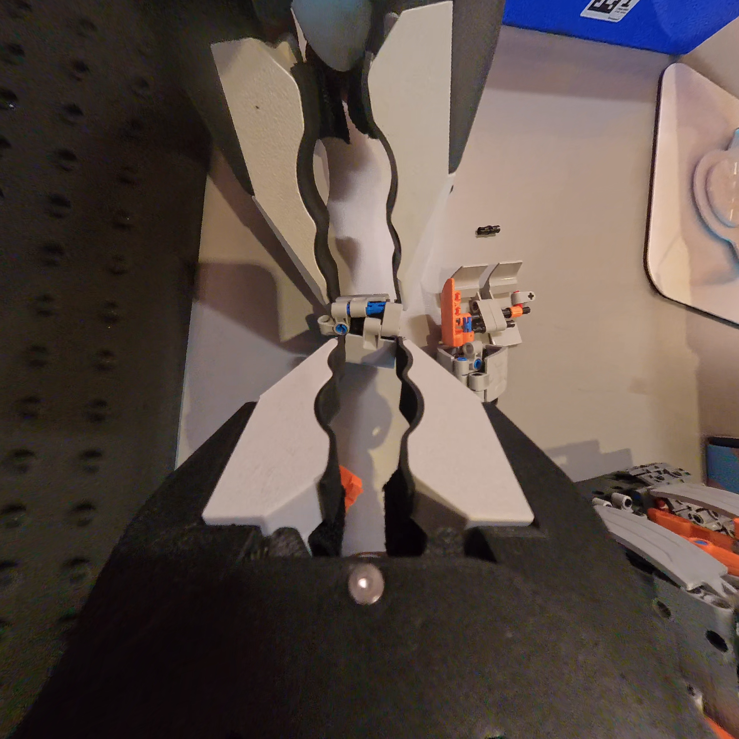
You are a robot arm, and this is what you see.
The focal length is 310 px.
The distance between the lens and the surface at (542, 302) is 23.0 centimeters.
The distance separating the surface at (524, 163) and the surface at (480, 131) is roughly 4.1 centimeters.
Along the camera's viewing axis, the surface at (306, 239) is 12.7 centimeters out.
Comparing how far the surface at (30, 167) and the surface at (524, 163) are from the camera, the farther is the surface at (524, 163).
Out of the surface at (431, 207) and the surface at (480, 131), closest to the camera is the surface at (431, 207).
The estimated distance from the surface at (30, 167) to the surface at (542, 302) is 29.3 centimeters.
